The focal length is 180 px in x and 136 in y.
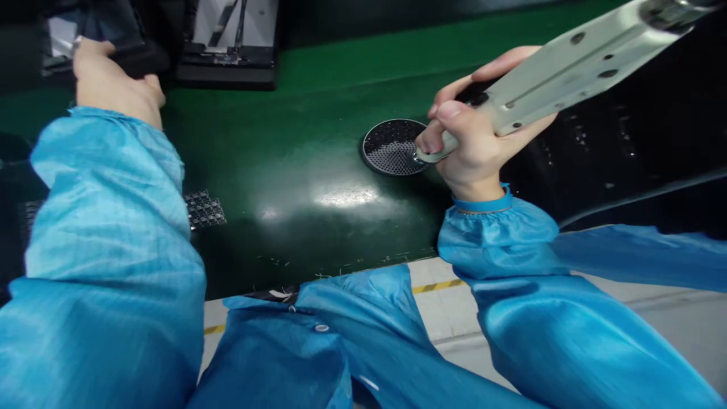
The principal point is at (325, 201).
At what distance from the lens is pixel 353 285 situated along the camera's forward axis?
386 mm

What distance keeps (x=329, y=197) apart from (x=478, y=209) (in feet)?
0.623

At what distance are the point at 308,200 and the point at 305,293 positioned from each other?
0.267 meters

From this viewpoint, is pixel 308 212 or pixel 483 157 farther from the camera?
pixel 308 212

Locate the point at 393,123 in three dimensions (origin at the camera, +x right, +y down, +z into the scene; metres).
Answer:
(0.107, -0.163, 0.278)

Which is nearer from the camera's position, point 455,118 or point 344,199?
point 455,118

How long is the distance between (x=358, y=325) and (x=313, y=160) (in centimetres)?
34.5

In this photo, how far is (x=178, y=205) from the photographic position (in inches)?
7.39

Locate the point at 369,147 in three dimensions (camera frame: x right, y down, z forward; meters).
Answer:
(0.069, -0.114, 0.279)

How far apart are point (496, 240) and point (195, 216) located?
40.6 centimetres

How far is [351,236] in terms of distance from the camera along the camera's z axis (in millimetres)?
276

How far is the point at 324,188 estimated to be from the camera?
0.922 ft

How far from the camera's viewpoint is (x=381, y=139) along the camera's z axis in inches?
10.96

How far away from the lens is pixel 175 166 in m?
0.203

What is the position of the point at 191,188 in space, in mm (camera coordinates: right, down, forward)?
(-215, -30, 284)

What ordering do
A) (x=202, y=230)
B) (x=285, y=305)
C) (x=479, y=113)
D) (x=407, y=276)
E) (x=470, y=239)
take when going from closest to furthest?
(x=479, y=113) < (x=470, y=239) < (x=202, y=230) < (x=285, y=305) < (x=407, y=276)

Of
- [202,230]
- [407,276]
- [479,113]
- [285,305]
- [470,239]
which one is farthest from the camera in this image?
[407,276]

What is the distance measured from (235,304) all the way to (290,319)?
0.216 metres

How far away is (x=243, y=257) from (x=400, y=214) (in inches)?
10.22

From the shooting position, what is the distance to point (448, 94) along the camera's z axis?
0.140 m

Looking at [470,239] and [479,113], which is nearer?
[479,113]

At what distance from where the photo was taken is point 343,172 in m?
0.284

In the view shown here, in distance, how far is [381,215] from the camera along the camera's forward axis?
278mm
